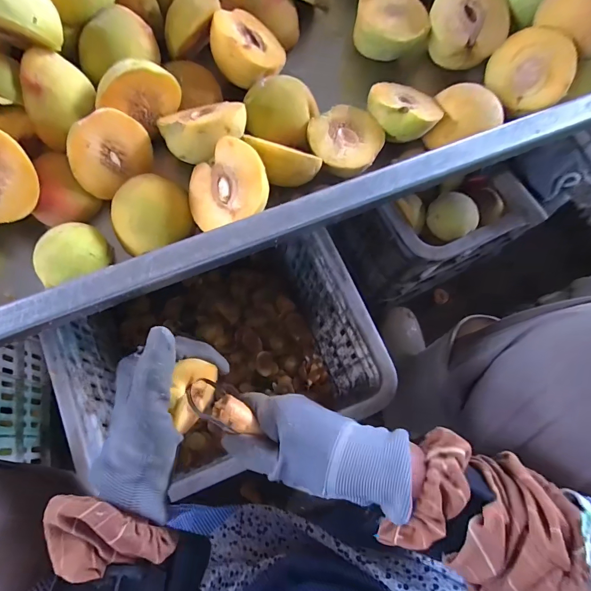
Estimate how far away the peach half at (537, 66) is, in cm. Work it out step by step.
Opposite edges: (485, 70), (577, 70)
True size ≈ 7.9 cm
Apparent size = 577 - 485 = 92 px
Focal length ≈ 370 px
Distance = focal length · true size / apparent size = 370 · 7.9 / 92 = 31.8 cm
